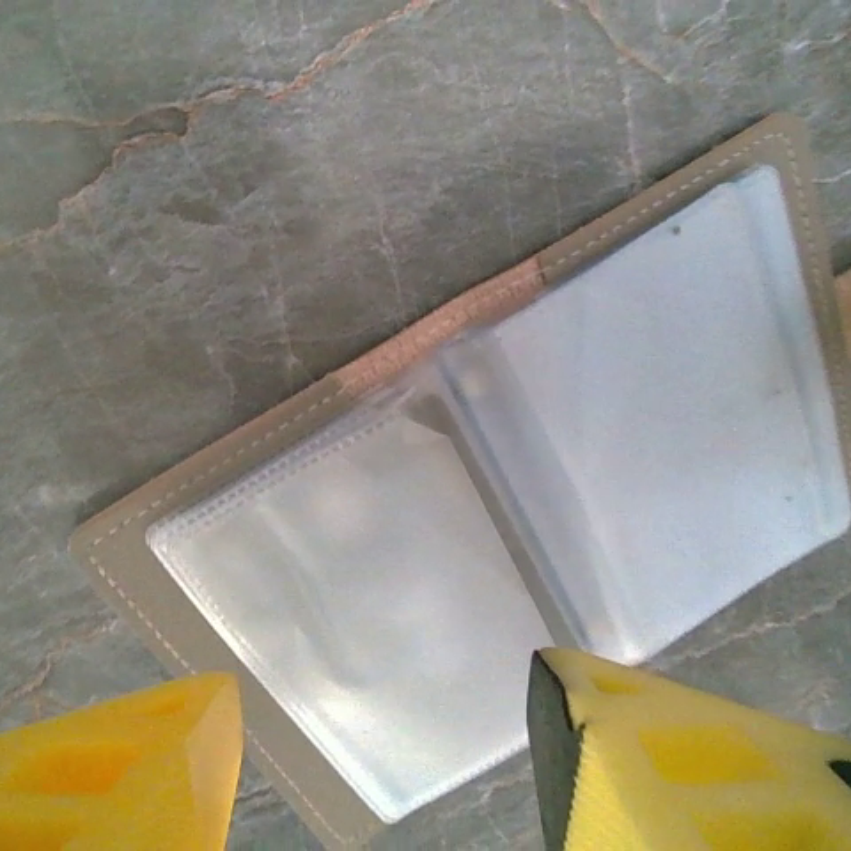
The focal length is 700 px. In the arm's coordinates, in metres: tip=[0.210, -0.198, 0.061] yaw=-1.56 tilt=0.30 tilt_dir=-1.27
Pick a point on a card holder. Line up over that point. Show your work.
Card holder: at (527, 477)
Where the gripper would land: (311, 514)
Offset right in the picture ≈ 0.046 m
Offset up in the picture ≈ 0.003 m
Picture right, in the arm's axes = (cos(yaw), sin(yaw)) = (cos(-1.56), sin(-1.56)) = (0.011, -1.000)
Picture up, in the arm's axes = (-sin(yaw), cos(yaw)) = (1.000, 0.011)
Move = offset right · picture right + offset up · picture up = 0.046 · (0.011, -1.000) + 0.003 · (1.000, 0.011) = (0.004, -0.046) m
Goal = tip + move = (0.210, -0.198) + (0.004, -0.046) = (0.214, -0.244) m
Length of the move = √(0.004² + (-0.046)²) = 0.046 m
Already lined up (within 0.02 m)? 0.046 ≥ 0.02, so no
